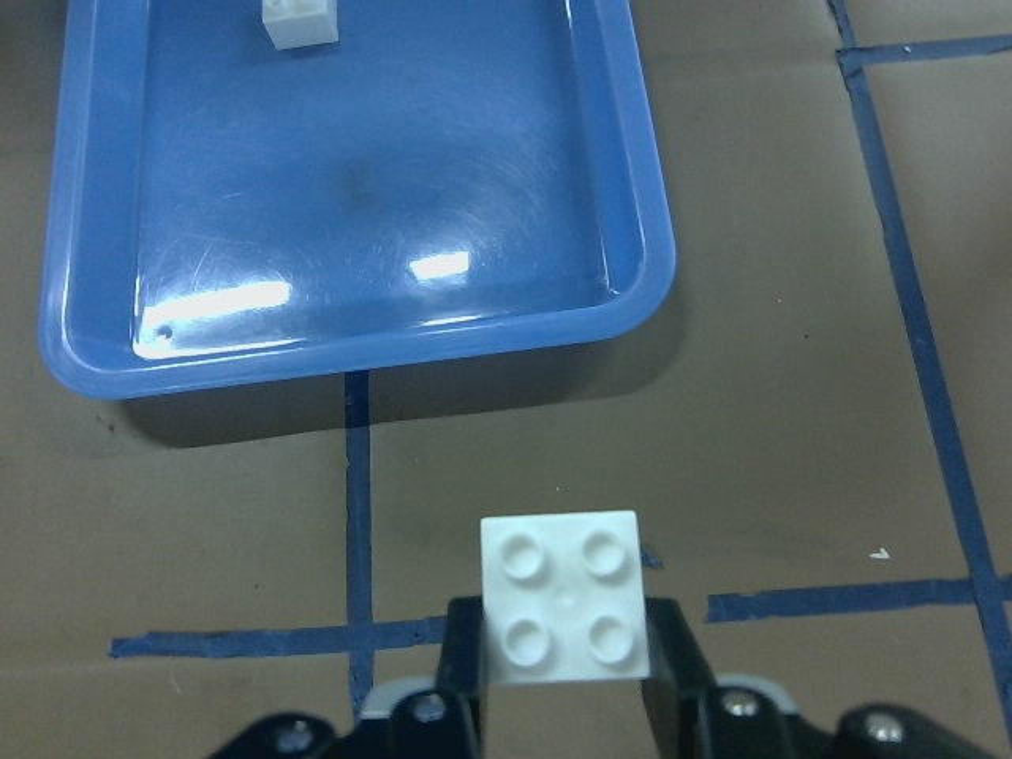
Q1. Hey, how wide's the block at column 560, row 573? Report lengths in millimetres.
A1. 31 millimetres

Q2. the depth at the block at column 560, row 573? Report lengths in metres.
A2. 0.143 metres

